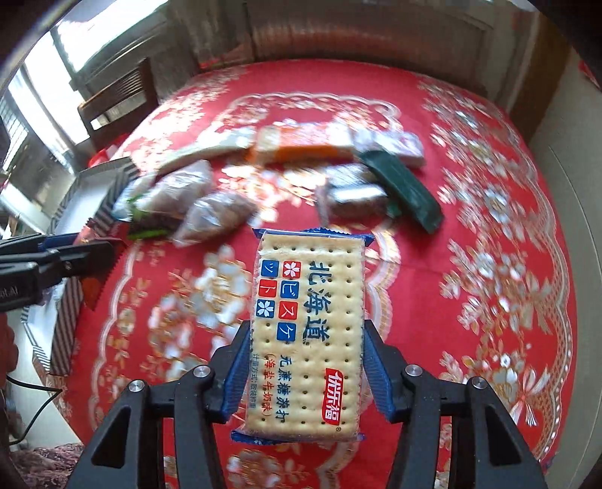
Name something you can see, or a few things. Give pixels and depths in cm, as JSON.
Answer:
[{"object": "cracker pack", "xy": [307, 327], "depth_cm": 10.7}]

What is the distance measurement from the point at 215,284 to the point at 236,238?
0.05m

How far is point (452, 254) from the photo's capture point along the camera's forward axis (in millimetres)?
184

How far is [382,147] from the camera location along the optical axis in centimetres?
22.0

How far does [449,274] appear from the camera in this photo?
177mm

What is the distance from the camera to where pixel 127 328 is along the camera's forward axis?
0.18 meters

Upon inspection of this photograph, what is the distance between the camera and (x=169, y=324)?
0.18 meters

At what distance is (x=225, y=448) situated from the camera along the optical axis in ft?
0.45

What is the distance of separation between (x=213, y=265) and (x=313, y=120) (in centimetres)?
23.4

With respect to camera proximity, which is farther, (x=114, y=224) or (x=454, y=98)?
(x=454, y=98)

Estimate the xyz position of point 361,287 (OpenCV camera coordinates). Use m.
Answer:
(0.029, 0.010, 0.113)

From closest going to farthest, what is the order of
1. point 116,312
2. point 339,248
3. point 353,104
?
point 339,248 → point 116,312 → point 353,104

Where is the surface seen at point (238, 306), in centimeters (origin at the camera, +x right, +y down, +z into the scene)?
(-5.4, 3.3, 18.5)

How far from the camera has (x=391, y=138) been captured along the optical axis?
22.3 cm

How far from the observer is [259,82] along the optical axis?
1.159 ft

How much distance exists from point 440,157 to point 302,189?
0.603 feet

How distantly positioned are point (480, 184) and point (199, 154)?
35.5 cm
